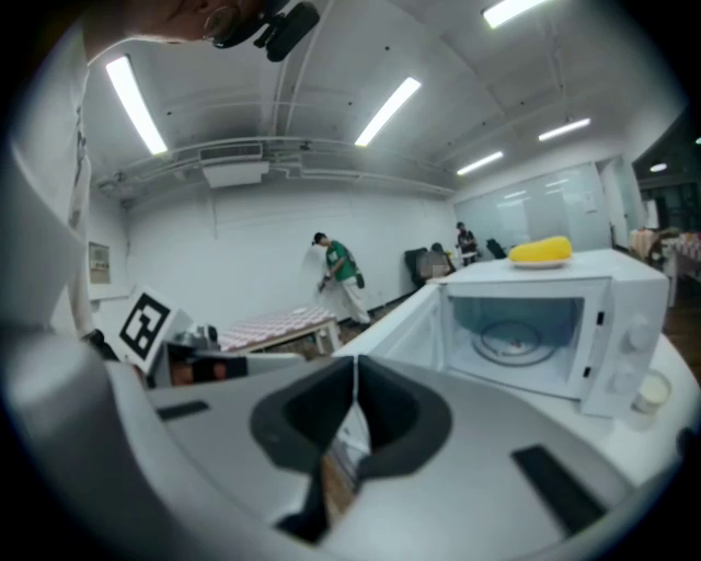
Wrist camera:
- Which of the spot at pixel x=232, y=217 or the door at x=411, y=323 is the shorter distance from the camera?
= door at x=411, y=323
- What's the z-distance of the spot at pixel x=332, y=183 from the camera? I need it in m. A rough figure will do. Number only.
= 3.2
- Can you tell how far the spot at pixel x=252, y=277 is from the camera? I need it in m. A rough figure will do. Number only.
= 2.5
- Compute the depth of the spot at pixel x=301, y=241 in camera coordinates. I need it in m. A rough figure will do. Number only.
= 2.9
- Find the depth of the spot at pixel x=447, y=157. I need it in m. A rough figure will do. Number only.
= 3.7
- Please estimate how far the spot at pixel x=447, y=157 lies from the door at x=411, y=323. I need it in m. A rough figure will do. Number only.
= 5.5
